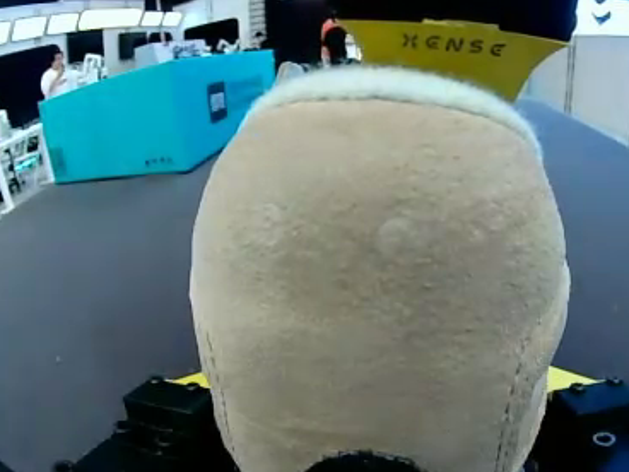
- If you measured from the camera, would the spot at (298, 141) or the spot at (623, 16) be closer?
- the spot at (298, 141)
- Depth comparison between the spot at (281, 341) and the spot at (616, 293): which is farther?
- the spot at (616, 293)
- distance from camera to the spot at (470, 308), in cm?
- roughly 4.5cm
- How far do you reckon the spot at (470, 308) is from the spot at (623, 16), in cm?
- roughly 437.7cm
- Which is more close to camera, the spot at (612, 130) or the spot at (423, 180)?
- the spot at (423, 180)
